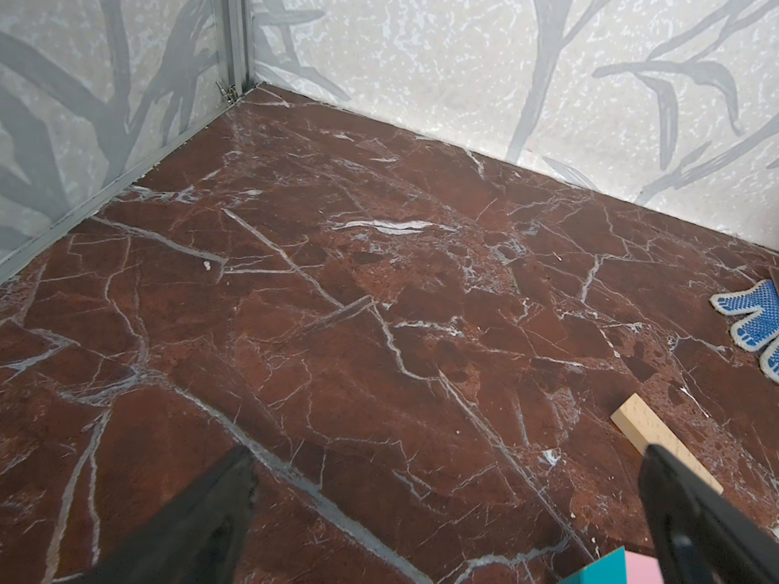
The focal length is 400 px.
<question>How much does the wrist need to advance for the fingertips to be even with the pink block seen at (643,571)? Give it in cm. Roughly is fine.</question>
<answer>6 centimetres.</answer>
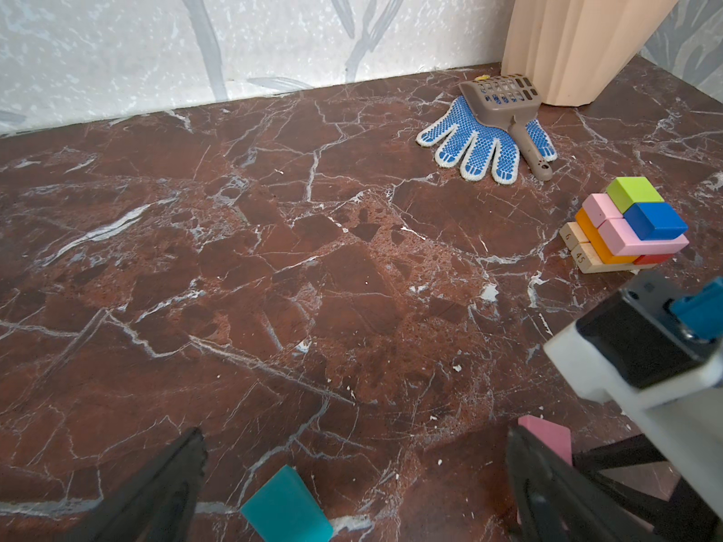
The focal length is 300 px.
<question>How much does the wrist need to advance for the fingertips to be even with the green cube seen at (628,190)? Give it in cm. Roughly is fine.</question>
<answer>21 centimetres.</answer>
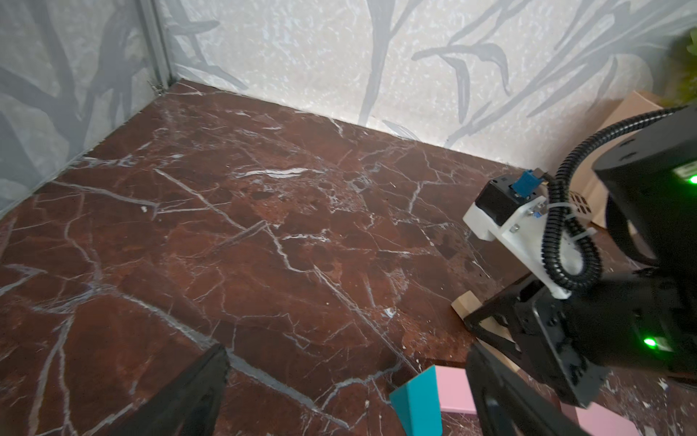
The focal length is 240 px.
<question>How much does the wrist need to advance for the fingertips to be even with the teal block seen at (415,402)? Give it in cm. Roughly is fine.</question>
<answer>4 centimetres.</answer>
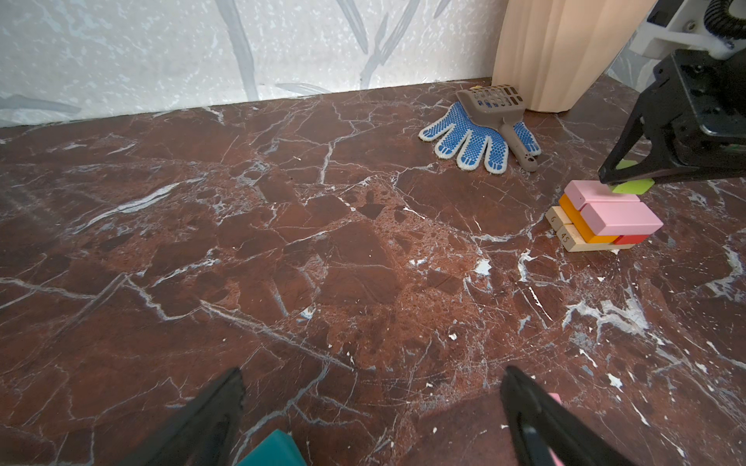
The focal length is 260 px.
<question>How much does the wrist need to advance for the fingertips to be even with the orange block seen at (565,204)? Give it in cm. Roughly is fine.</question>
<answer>21 centimetres.</answer>
